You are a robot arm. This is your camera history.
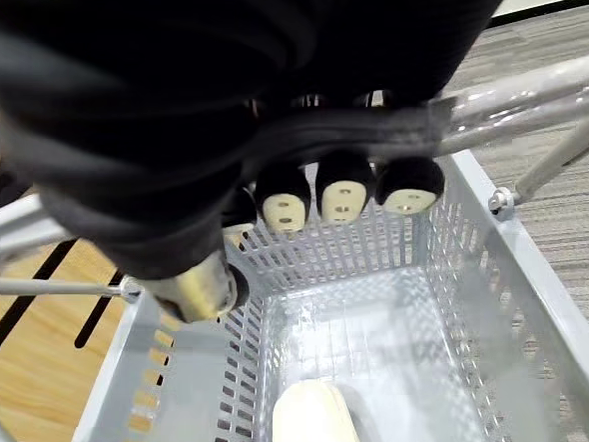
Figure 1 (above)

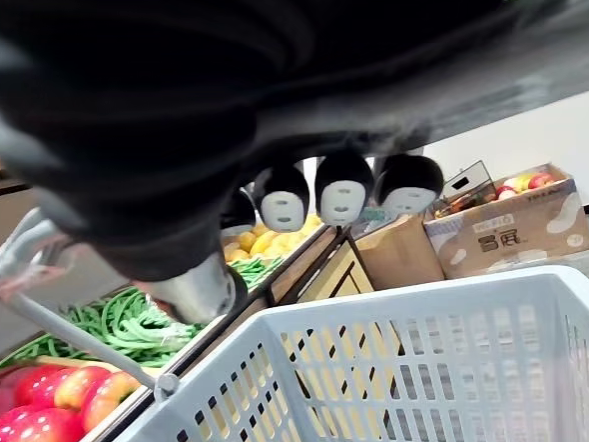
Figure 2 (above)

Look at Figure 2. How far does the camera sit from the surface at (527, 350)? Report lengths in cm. 21.7
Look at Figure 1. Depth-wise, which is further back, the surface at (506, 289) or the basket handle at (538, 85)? surface at (506, 289)
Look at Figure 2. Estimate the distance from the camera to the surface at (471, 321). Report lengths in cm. 23.2
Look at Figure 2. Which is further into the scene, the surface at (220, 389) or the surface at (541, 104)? surface at (220, 389)
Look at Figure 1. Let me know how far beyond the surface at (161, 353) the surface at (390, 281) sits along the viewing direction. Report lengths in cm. 15.4
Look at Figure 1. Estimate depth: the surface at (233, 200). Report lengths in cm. 9.3
